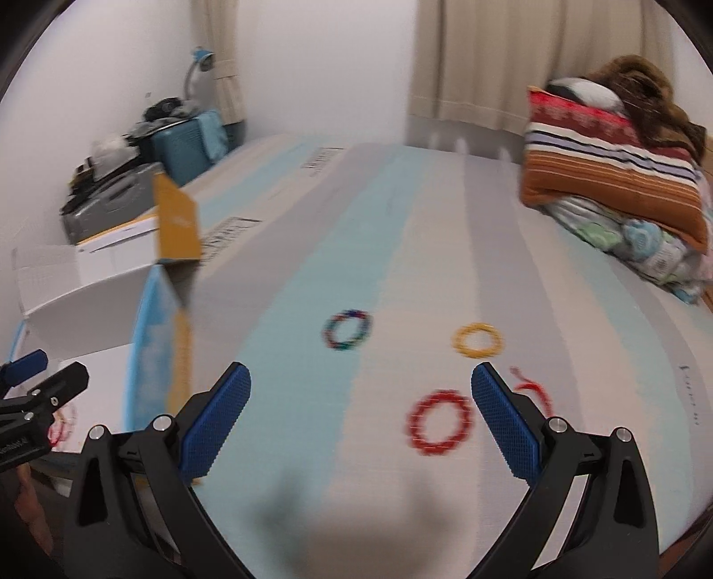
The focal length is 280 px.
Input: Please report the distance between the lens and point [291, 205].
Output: 66.6 centimetres
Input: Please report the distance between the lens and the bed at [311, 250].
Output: 50.3 centimetres
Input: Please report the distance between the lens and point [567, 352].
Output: 31.7 centimetres
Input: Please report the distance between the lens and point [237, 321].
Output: 35.8 centimetres
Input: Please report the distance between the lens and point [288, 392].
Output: 28.1 centimetres
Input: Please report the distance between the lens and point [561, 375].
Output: 28.9 centimetres
